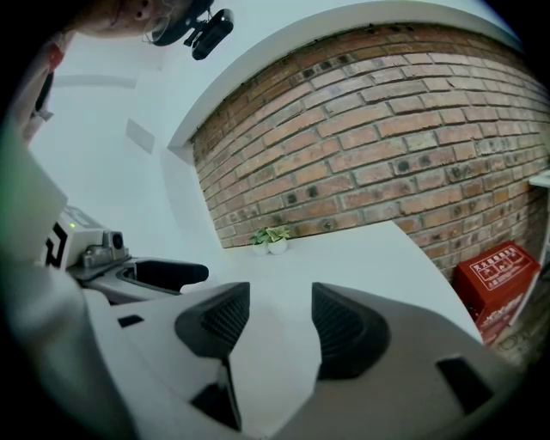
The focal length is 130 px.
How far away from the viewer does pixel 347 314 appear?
0.061 metres

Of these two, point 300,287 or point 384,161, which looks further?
point 384,161

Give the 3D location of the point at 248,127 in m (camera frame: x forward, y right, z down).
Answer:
(0.453, -0.121, -0.371)

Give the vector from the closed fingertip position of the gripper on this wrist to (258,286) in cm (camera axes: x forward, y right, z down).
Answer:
(15.2, -3.7, 9.1)

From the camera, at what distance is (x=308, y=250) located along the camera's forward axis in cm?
34.8

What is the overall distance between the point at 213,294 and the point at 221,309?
1.2 cm

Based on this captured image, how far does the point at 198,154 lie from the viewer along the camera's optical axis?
2.071 feet

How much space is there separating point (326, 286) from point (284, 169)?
0.411 m

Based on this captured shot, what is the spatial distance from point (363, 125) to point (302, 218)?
1.161 feet

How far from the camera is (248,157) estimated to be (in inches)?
19.24

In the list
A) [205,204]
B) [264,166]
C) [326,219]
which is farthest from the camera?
[205,204]

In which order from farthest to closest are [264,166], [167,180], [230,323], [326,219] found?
[167,180]
[264,166]
[326,219]
[230,323]

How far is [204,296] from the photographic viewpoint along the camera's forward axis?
0.068m

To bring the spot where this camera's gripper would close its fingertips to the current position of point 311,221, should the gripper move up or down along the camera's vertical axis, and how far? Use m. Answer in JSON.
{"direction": "up", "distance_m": 0.047}

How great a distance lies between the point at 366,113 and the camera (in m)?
0.273

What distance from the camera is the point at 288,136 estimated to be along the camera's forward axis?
398 mm

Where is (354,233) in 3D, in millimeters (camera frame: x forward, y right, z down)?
(344, 219, 40)

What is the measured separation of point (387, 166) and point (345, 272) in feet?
1.057

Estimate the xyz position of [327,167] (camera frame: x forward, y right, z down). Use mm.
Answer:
(371, 151, -162)

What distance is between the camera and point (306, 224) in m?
0.450

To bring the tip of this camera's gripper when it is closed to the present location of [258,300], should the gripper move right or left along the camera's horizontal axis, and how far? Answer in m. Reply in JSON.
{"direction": "left", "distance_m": 0.031}

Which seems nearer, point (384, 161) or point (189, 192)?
point (384, 161)

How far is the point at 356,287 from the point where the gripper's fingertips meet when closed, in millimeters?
146

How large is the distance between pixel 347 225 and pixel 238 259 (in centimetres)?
40.0

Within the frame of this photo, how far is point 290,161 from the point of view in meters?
0.419

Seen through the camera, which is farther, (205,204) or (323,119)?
(205,204)

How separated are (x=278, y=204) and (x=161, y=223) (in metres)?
0.563
